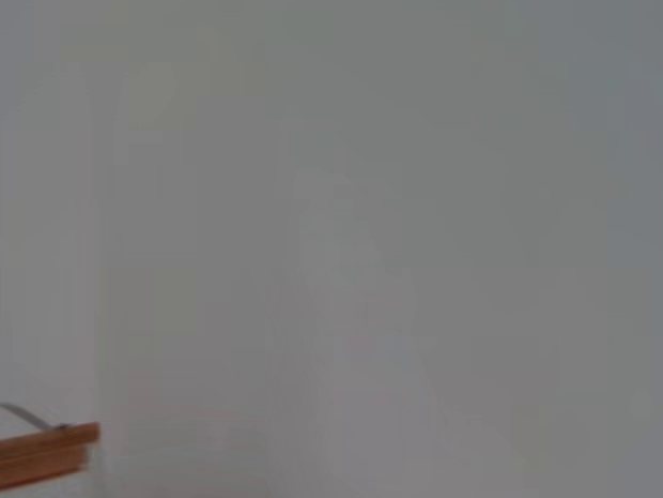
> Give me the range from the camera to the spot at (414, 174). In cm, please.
It's roughly 47.3 cm from the lens.
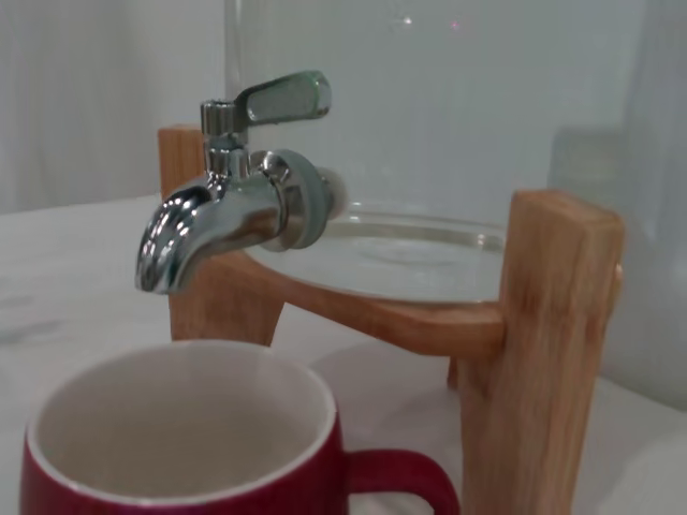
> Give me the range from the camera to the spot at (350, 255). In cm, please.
It's roughly 22.5 cm from the lens.
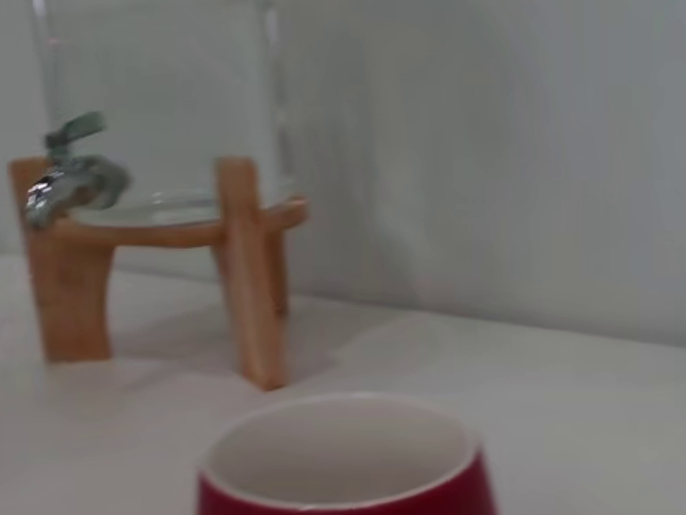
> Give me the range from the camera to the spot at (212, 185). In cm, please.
It's roughly 55.3 cm from the lens.
